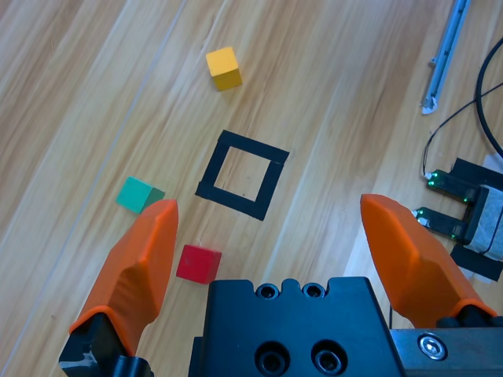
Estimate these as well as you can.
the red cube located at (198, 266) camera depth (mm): 370
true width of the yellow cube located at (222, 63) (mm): 38
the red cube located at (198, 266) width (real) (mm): 47
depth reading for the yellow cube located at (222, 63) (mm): 425
